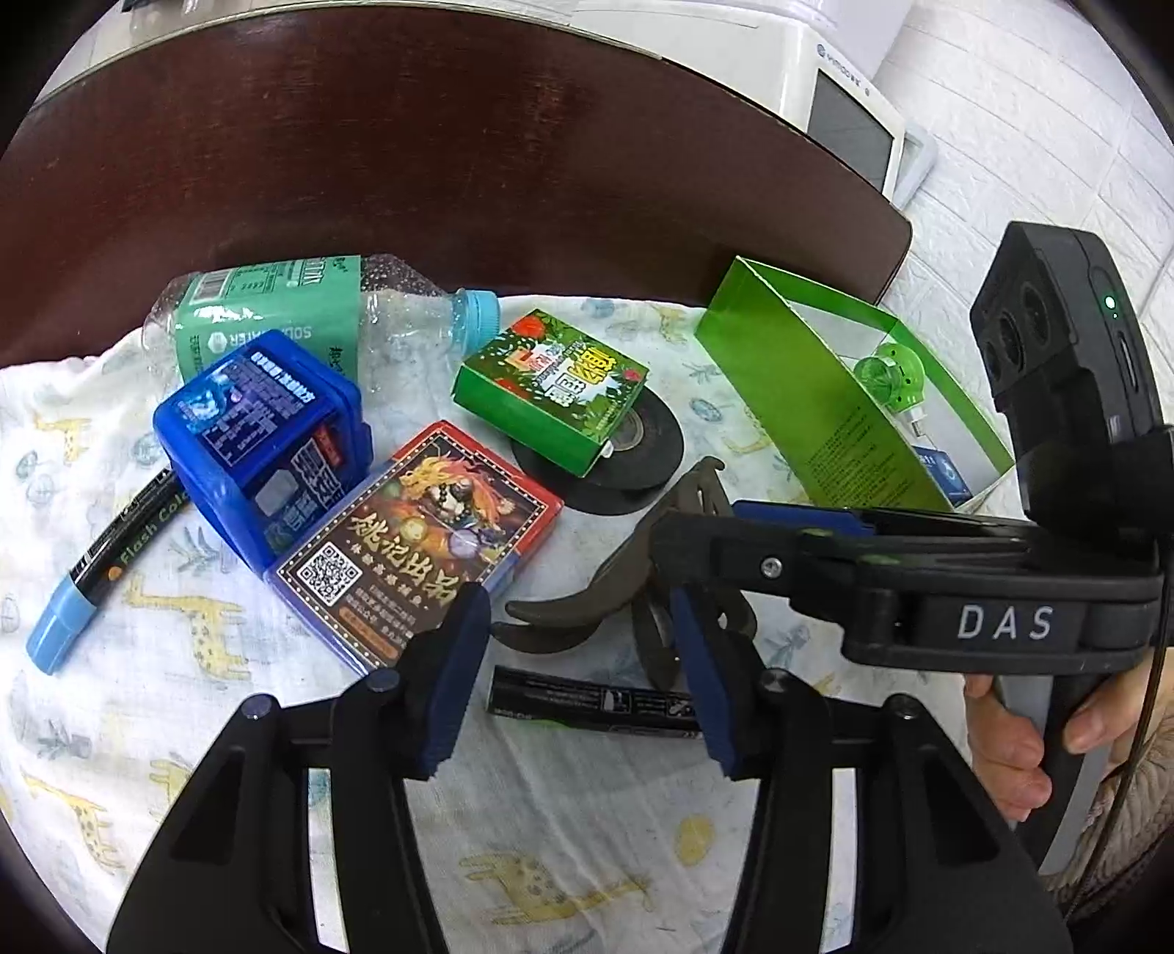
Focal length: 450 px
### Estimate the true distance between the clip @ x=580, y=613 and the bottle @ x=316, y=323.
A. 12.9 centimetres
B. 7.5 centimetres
A

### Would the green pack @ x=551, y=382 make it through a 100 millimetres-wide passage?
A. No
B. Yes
B

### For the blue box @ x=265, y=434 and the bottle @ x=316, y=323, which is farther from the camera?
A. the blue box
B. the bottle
B

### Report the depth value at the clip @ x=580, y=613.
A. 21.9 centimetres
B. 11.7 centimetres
B

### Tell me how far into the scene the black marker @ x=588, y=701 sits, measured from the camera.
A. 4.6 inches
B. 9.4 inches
A

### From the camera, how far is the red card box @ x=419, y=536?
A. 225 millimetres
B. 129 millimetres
B

